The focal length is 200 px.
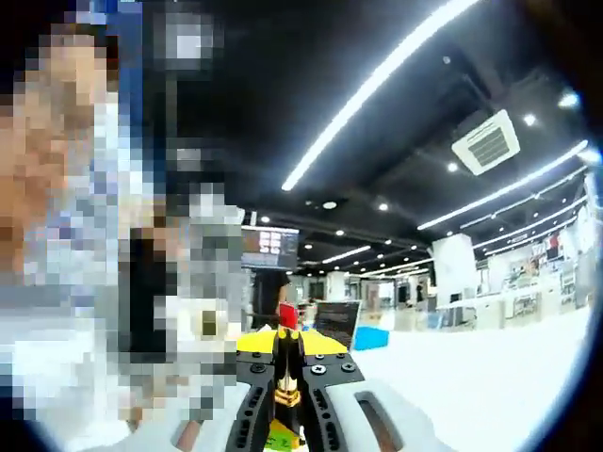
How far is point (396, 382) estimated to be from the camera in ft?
1.230

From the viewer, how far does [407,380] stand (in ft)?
1.209

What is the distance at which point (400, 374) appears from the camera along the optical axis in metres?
0.424
